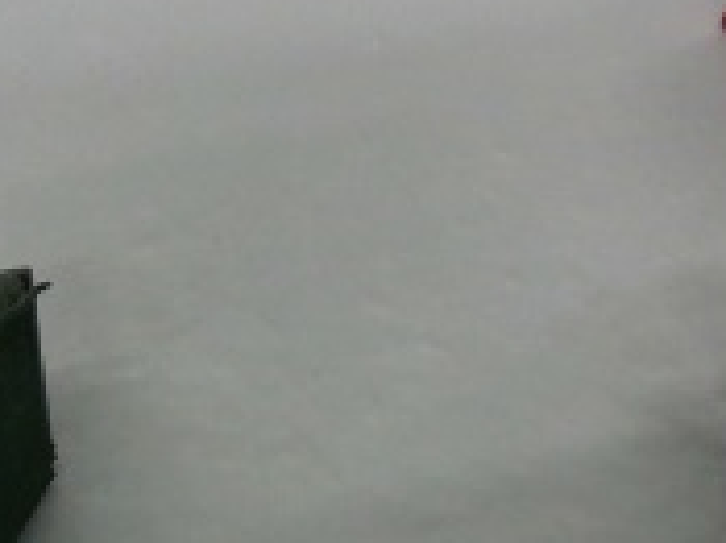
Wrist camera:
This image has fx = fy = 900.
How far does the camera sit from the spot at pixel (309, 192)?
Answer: Around 119mm.
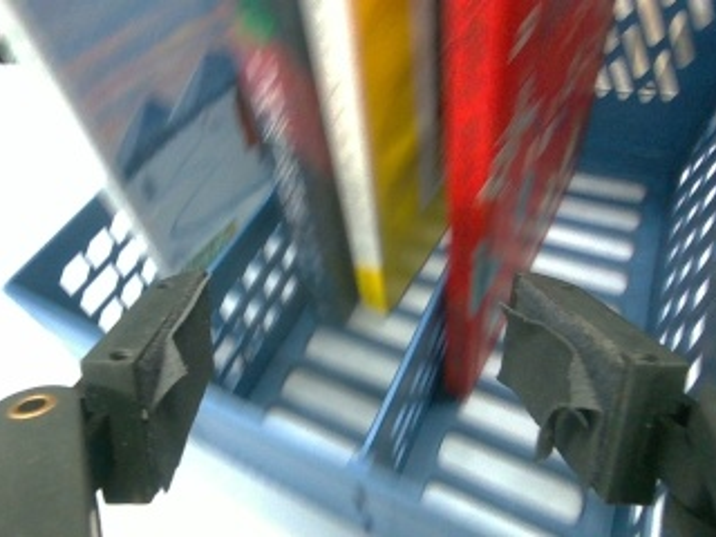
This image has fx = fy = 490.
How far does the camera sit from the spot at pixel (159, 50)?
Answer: Around 198mm.
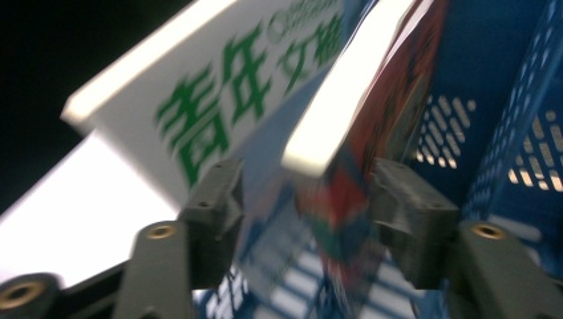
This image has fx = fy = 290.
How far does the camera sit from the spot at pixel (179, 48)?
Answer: Around 130mm.
